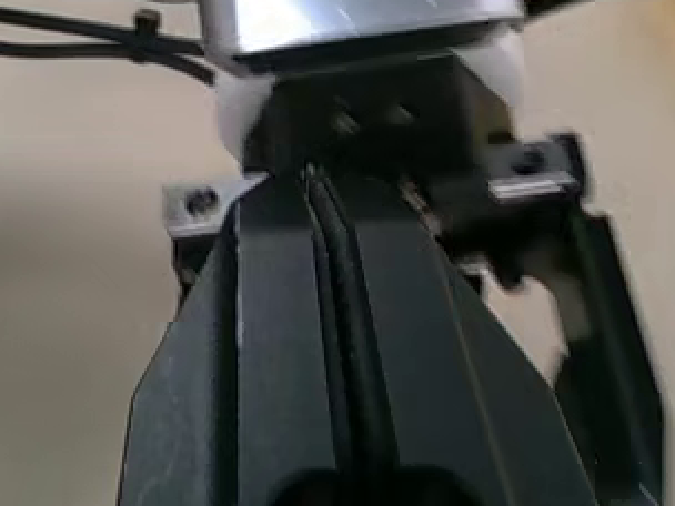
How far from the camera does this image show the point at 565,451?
65 mm

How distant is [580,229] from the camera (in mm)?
146

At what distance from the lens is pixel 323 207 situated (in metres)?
0.084

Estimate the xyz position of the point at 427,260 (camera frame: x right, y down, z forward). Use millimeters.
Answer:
(7, 0, 74)

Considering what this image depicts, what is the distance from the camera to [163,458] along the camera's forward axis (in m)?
0.062

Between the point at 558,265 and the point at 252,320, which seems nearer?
the point at 252,320

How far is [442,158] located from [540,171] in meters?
0.016

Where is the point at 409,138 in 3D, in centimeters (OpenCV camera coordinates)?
(1.2, -1.9, 14.2)

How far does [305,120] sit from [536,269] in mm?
49

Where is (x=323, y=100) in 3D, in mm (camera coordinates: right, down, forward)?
(-2, -24, 139)

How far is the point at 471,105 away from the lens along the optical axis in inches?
5.62

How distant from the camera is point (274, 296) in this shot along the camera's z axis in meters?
0.070

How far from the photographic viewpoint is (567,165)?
145 millimetres

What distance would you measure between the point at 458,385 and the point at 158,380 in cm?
2.2

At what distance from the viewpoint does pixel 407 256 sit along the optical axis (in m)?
0.075

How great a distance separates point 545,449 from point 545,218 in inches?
3.47

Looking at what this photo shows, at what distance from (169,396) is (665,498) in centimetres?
9.0

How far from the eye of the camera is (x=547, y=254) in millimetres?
153

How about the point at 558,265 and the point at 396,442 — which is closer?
the point at 396,442
